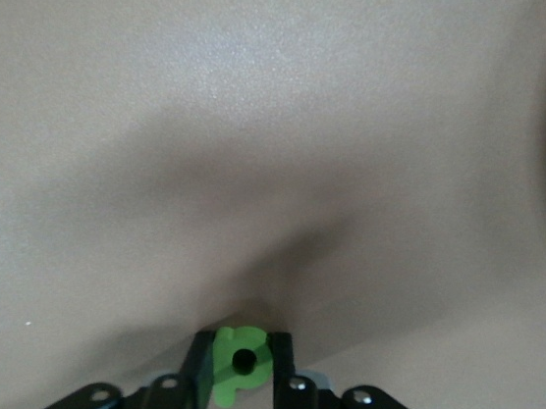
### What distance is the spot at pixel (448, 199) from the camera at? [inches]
around 5.8 in

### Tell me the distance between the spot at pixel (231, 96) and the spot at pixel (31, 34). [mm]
around 72 mm

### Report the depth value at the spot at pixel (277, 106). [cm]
around 13.9 cm

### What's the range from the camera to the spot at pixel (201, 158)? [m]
around 0.142 m

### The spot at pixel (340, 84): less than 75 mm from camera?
no

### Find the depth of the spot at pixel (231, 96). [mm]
around 138 mm

